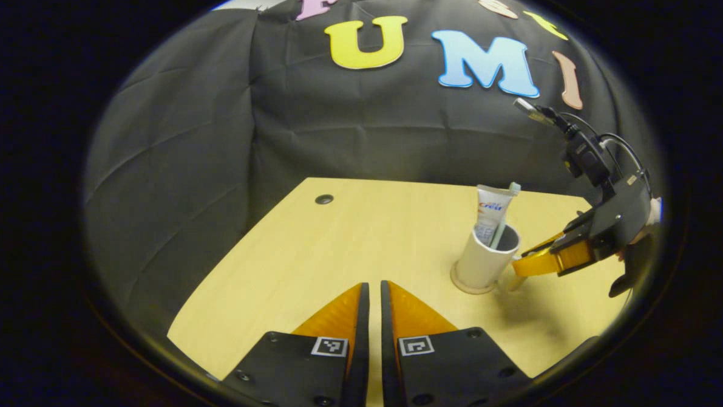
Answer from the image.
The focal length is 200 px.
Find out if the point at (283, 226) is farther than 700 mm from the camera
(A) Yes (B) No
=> B
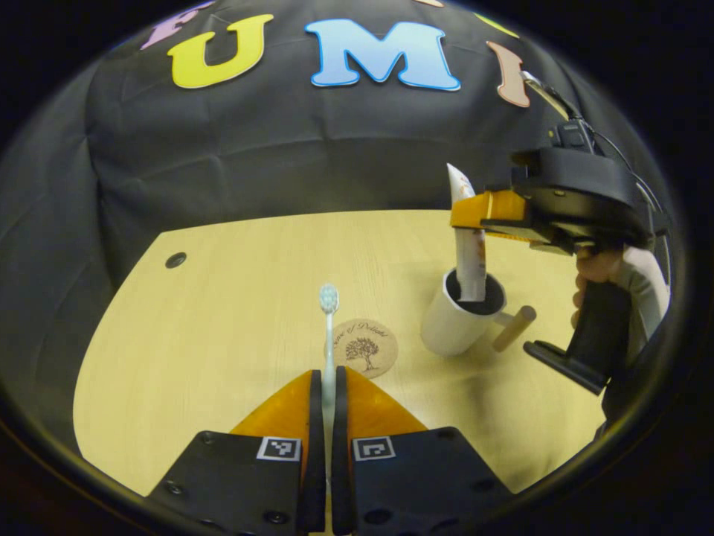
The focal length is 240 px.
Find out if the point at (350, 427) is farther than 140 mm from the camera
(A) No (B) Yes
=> A
